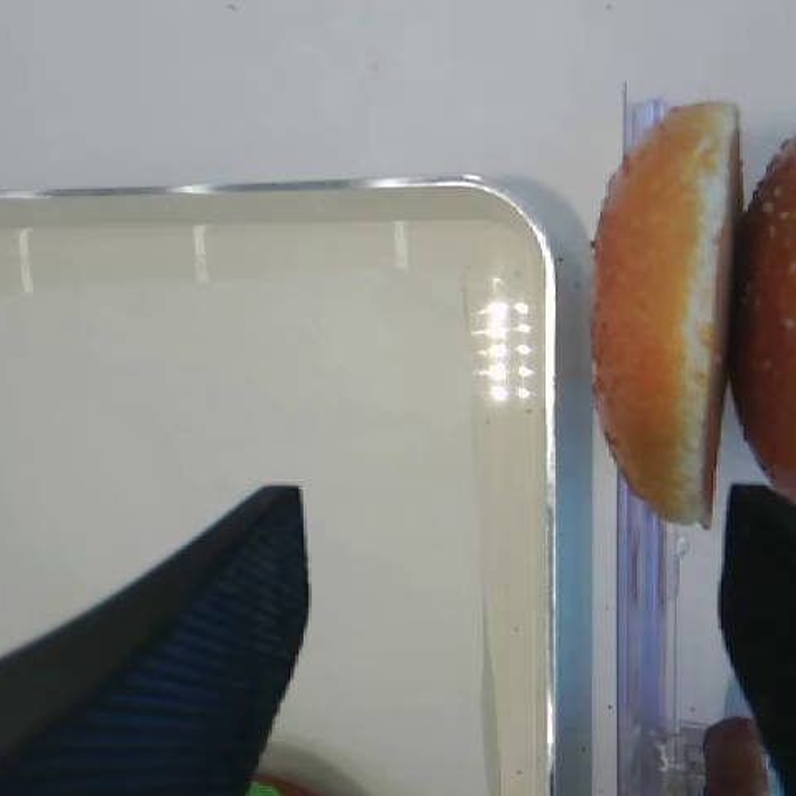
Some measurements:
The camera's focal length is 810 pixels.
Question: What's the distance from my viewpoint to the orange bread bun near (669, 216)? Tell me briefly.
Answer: The orange bread bun near (669, 216) sits about 14.7cm away.

